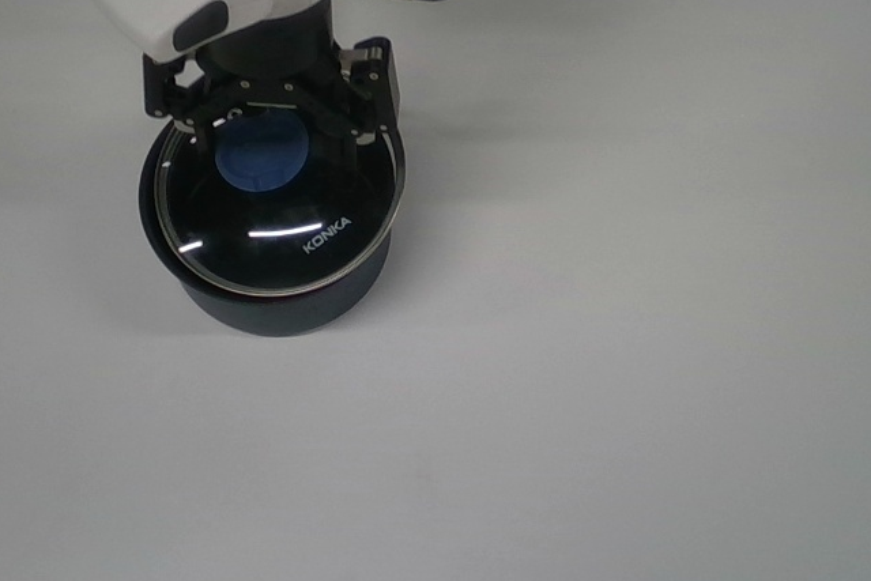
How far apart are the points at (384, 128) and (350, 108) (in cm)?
2.9
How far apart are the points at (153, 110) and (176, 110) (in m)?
0.015
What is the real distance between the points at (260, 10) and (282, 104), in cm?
12.3
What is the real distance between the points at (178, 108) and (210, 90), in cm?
3.4
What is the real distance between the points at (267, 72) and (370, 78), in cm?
6.5
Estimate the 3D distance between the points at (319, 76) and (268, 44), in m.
0.063
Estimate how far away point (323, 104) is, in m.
0.714
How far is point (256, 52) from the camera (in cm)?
64.8
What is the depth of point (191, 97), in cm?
73.9
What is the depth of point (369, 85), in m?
0.704
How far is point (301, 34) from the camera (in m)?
0.649
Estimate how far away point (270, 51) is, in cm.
64.7
